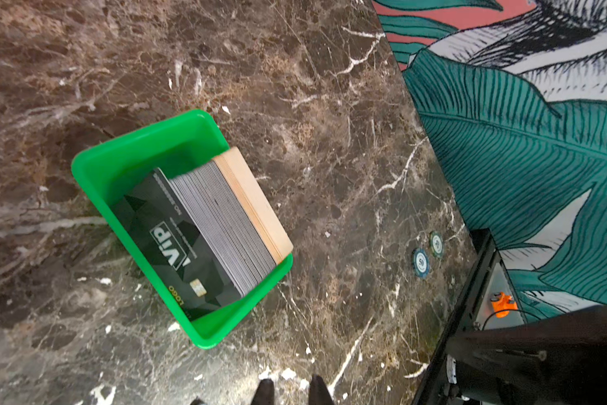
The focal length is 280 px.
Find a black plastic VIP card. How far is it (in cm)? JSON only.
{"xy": [150, 211], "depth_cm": 18.0}
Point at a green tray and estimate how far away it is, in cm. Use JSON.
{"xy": [177, 143], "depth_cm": 20.9}
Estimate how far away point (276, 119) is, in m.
0.29
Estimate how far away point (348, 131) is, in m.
0.36
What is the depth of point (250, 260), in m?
0.20
